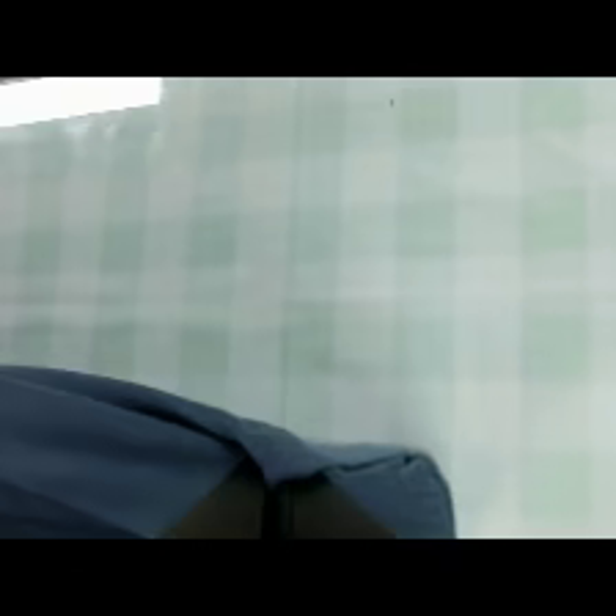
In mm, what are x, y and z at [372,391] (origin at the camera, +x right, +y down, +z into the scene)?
(71, 34, 428)

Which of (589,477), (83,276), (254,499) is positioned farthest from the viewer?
(83,276)

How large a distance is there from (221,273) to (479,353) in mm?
197

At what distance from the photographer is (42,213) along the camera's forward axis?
0.544m

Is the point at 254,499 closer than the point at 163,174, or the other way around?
the point at 254,499

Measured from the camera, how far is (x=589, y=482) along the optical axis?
1.236ft

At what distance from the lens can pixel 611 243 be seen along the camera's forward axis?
1.292 feet

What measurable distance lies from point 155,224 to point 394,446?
25.6 cm

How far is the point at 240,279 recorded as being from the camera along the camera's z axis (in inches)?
18.72

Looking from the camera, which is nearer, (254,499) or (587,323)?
(254,499)

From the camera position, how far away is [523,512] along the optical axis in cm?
38.5

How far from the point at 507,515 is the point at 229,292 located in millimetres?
244

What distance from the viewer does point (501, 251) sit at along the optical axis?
1.362 ft

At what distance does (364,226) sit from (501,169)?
0.098 metres

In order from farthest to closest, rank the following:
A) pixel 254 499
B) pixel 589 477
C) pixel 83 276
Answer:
pixel 83 276 → pixel 589 477 → pixel 254 499

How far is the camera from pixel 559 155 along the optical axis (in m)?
0.412

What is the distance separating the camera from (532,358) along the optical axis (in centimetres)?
39.9

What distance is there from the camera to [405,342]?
427mm

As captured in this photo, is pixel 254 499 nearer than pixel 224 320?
Yes

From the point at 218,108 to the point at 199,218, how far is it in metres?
0.088

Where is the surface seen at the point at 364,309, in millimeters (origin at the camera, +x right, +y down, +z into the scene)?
(68, -23, 440)

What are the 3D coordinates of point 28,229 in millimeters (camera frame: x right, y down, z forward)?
(-207, -98, 546)

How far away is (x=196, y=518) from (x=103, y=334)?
0.388 metres
